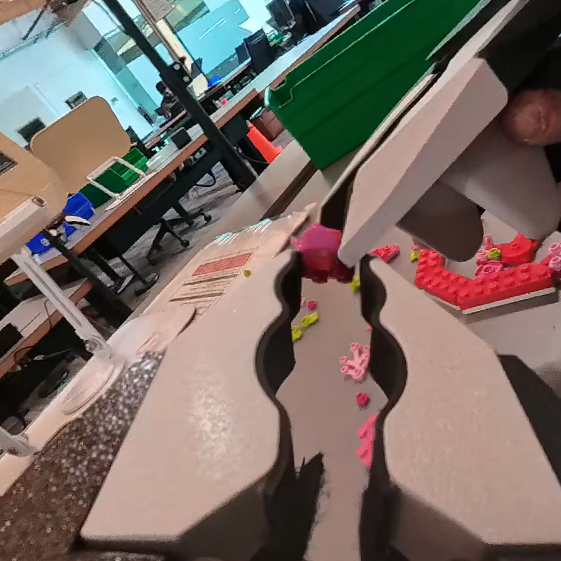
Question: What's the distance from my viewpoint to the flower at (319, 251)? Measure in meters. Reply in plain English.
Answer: Seen from the camera, the flower at (319, 251) lies at a depth of 0.137 meters.

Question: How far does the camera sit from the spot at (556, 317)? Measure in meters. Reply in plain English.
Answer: Looking through the camera, the spot at (556, 317) is about 0.216 meters away.

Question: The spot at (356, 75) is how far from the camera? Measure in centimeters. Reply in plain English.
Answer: Looking through the camera, the spot at (356, 75) is about 57.9 centimeters away.

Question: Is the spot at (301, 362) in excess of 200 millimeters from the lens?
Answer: Yes

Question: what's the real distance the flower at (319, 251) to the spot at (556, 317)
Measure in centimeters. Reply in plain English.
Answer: A string stretched from the flower at (319, 251) to the spot at (556, 317) would measure 14.4 centimeters.

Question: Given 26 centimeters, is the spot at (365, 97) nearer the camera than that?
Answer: No

